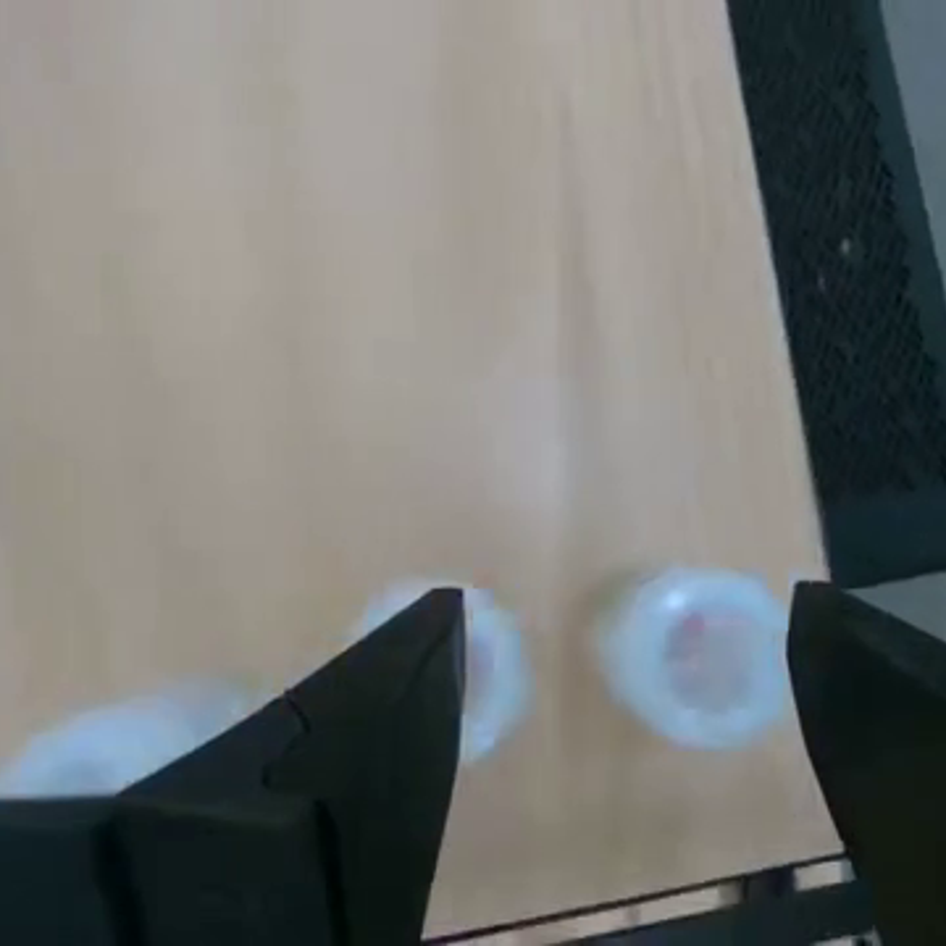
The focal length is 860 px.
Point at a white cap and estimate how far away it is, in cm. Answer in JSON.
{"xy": [697, 626], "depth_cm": 21.5}
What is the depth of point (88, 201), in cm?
35.5
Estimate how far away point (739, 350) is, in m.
0.224
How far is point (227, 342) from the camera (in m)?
0.209
